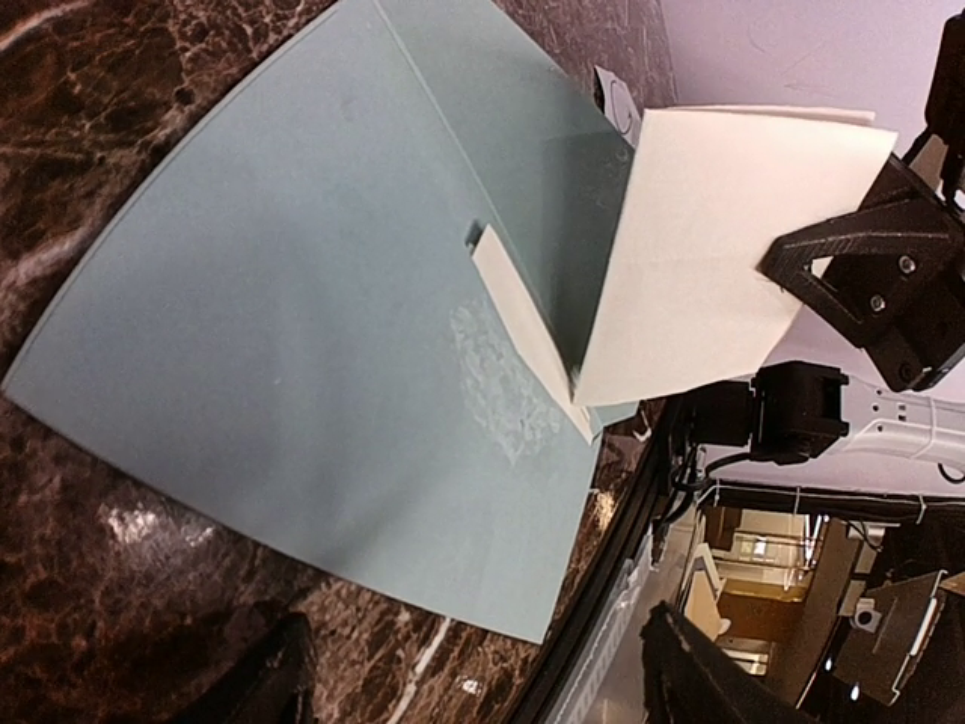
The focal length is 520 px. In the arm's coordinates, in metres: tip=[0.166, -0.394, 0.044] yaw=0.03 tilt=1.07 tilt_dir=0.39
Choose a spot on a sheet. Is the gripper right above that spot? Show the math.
Sheet: pixel (726, 181)
Where the gripper would land: (359, 595)
Error right in the picture ≈ 0.068 m
Error up in the picture ≈ 0.097 m
Picture right, in the arm's axes = (cos(yaw), sin(yaw)) = (cos(0.03), sin(0.03)) = (1.000, 0.030)
Picture up, in the arm's axes = (-sin(yaw), cos(yaw)) = (-0.030, 1.000)
Move = error right × picture right + error up × picture up = 0.068 × (1.000, 0.030) + 0.097 × (-0.030, 1.000) = (0.065, 0.099) m
New position = tip + move = (0.166, -0.394) + (0.065, 0.099) = (0.231, -0.295) m
Distance to move = √(0.065² + 0.099²) = 0.118 m
Lined up (within 0.02 m)? 0.118 ≥ 0.02, so no
